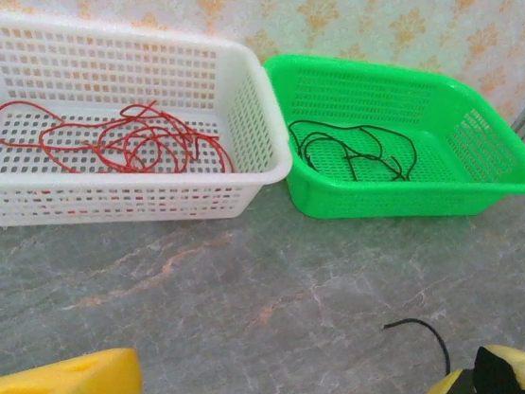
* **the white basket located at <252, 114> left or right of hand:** Left.
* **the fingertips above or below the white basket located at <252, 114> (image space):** Below.
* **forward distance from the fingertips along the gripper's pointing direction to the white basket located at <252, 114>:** 40cm.
